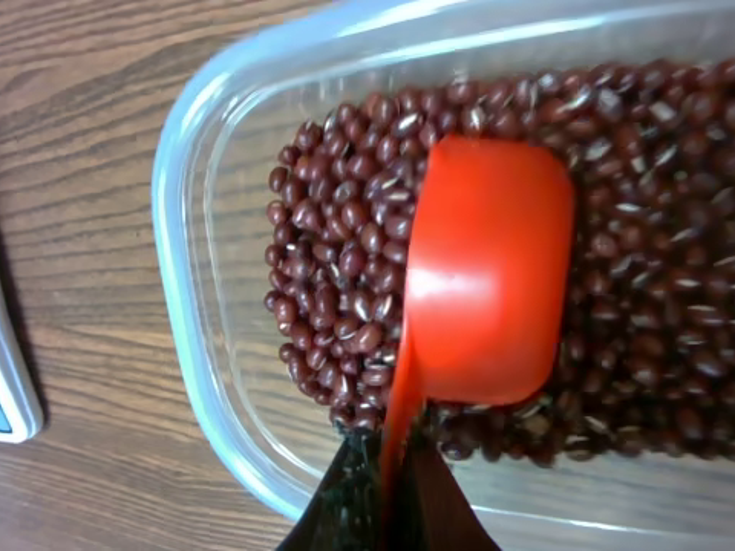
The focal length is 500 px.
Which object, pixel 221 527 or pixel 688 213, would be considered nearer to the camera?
pixel 688 213

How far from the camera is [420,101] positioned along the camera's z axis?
0.124 m

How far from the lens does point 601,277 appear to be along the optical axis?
0.111m

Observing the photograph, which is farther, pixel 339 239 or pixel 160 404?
pixel 160 404

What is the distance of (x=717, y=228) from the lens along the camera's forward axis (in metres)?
0.102

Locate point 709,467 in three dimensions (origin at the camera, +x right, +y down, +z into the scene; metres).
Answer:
(0.108, 0.061, 0.148)

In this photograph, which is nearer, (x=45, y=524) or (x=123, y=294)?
(x=123, y=294)

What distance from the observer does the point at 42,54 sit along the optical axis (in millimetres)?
222

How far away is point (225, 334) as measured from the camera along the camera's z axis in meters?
0.216

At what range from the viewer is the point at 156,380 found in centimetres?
24.0

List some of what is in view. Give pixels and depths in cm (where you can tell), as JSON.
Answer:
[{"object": "orange-red scoop", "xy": [490, 276]}, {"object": "beans", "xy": [712, 262], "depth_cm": 10.3}]

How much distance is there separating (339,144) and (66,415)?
236 millimetres

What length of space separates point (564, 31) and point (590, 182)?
5.5 cm

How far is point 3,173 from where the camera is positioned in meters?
0.250

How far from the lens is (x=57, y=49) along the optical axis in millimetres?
217

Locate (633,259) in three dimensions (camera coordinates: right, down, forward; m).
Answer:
(0.060, -0.004, 0.108)

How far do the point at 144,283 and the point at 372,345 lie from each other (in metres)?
0.142

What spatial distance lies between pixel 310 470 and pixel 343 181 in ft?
0.448
